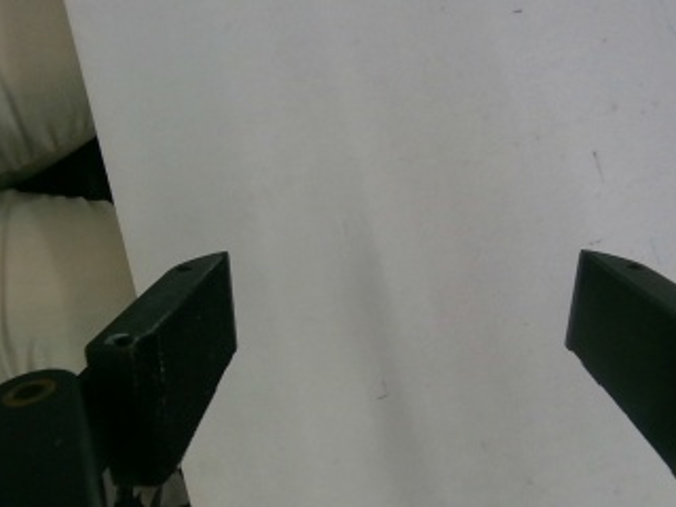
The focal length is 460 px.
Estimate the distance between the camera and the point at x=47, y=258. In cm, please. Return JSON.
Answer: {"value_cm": 35.4}
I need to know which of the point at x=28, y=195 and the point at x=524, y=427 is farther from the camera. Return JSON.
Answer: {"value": "point at x=28, y=195"}
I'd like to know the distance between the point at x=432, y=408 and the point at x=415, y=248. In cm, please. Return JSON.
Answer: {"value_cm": 7.7}
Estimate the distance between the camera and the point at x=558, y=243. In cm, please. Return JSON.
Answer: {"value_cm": 22.0}
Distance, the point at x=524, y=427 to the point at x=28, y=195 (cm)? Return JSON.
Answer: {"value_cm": 41.5}
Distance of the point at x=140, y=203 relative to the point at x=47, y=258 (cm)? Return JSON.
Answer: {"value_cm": 17.8}
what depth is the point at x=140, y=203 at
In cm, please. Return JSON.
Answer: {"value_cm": 22.8}
